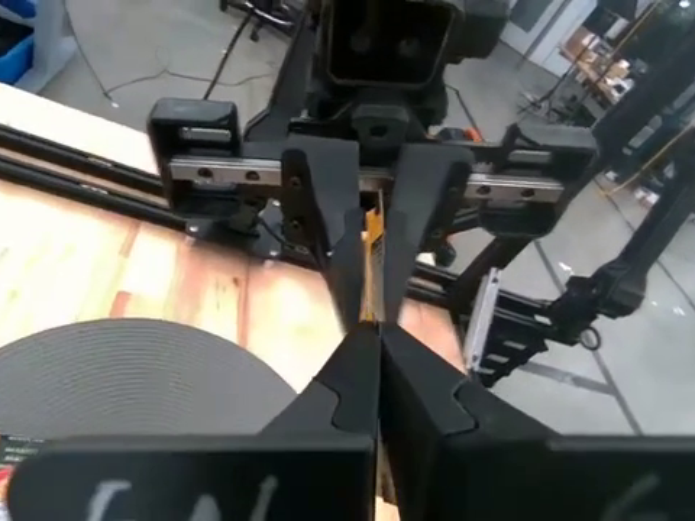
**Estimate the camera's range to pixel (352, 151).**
about 18.6 cm

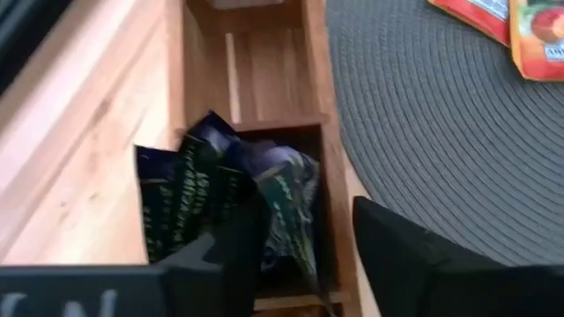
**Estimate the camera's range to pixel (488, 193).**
about 16.6 cm

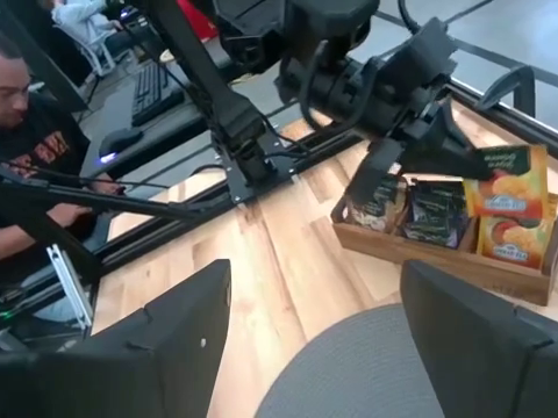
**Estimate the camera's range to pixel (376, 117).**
about 32.3 cm

